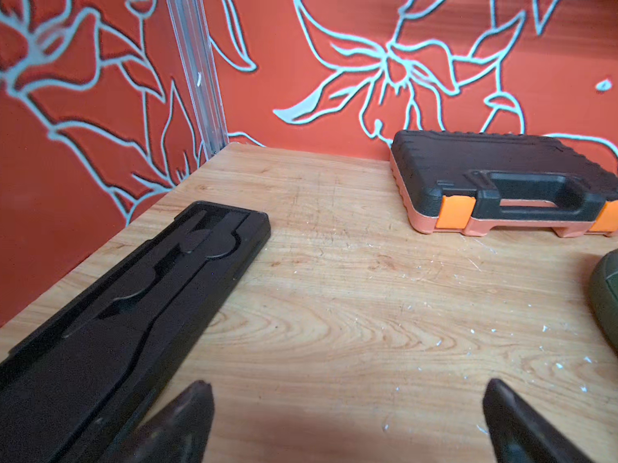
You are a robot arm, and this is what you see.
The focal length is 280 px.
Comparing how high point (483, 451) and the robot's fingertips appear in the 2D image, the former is lower.
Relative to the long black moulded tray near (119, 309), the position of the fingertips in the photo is lower.
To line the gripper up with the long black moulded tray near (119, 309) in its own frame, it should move 169 millimetres to the left and 49 millimetres down.
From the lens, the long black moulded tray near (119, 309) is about 205 millimetres away.
